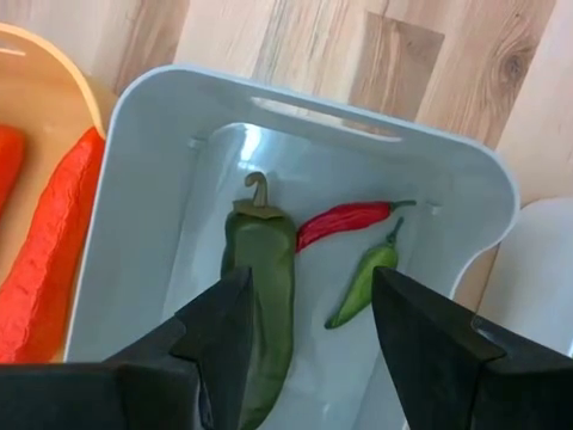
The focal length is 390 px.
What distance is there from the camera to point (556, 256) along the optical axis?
0.147 metres

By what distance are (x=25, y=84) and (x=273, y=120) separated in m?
0.140

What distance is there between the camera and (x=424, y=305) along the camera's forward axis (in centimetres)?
7.9

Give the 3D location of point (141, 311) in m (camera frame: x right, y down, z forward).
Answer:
(-0.073, 0.048, 0.191)

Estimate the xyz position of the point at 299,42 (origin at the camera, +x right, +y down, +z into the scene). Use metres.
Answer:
(0.006, -0.090, 0.202)

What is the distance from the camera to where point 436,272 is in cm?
16.9

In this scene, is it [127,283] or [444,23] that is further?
[444,23]

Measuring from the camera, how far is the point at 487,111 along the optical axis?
0.198 m

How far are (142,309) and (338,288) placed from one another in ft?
0.338

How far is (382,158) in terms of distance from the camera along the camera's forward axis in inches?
7.84

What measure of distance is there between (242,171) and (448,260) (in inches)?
4.39

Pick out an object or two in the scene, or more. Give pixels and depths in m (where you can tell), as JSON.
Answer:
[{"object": "large green pepper", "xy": [258, 287]}, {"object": "grey bin", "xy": [190, 131], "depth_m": 0.190}, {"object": "red chili", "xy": [345, 220], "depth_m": 0.200}, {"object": "small green chili", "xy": [365, 277]}]

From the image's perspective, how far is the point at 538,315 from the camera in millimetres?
147

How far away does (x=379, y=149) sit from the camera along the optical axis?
182mm

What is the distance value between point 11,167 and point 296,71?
6.32 inches

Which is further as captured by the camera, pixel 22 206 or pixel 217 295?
pixel 22 206

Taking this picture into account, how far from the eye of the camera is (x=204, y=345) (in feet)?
0.207

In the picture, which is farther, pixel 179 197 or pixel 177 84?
pixel 179 197
